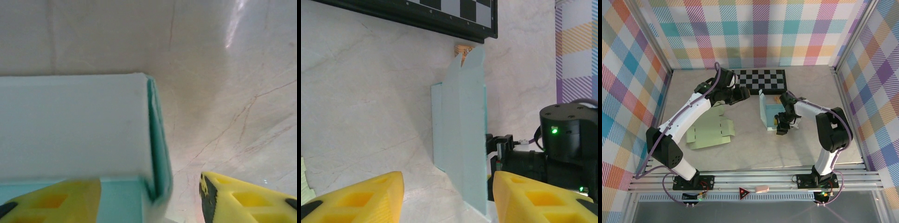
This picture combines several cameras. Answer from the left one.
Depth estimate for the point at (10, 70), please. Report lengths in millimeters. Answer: 62 mm
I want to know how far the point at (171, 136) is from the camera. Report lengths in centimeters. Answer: 9.7 cm
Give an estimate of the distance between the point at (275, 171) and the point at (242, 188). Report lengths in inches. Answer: 3.8 in
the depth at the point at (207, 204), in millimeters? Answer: 82 mm
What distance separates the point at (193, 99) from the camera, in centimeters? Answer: 7.7 cm
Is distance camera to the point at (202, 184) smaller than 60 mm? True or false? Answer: False
